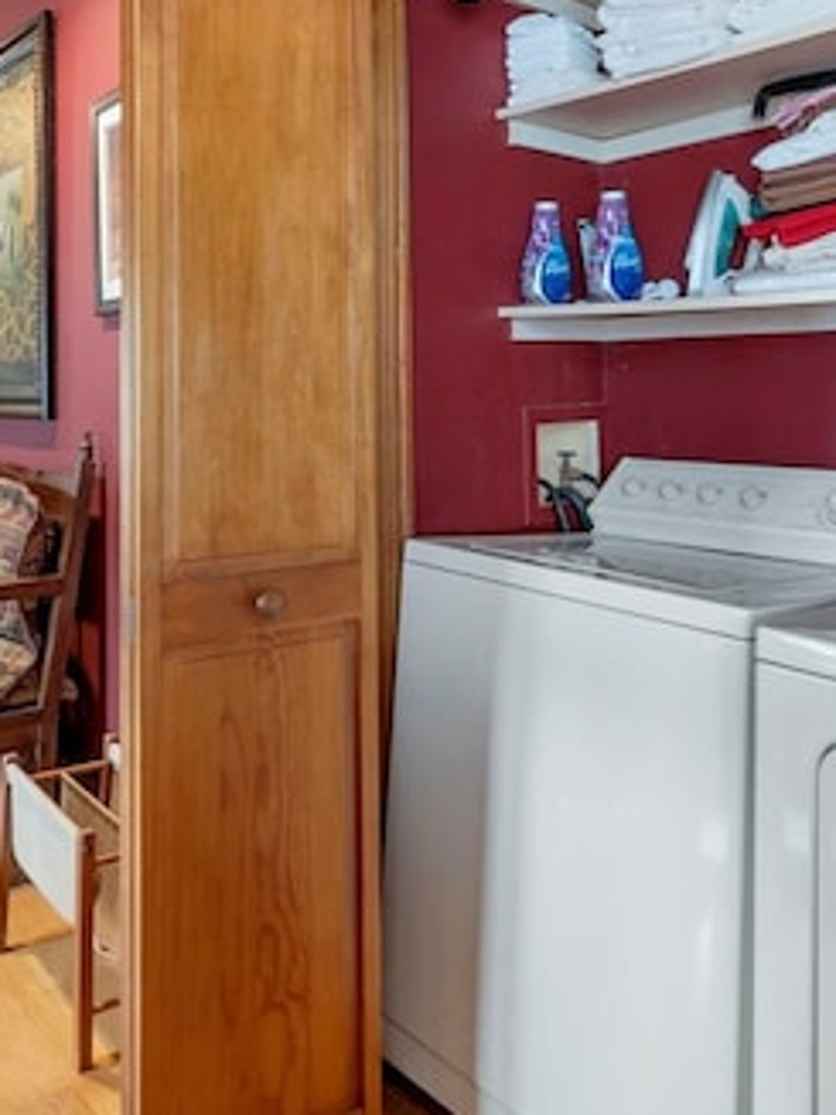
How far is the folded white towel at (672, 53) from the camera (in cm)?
176.1
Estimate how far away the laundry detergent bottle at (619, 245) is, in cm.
191.6
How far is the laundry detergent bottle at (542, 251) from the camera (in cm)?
195.6
